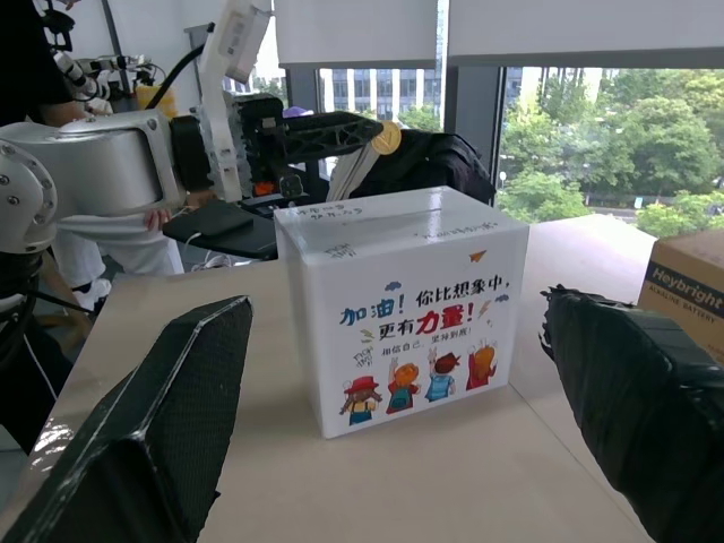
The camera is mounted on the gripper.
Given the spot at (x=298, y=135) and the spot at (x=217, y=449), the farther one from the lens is the spot at (x=298, y=135).
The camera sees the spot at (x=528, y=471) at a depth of 0.33 m.
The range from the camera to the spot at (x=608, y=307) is 0.08 m.
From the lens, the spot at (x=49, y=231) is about 0.26 m away.
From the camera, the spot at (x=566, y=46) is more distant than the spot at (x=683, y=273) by 0.47 m.
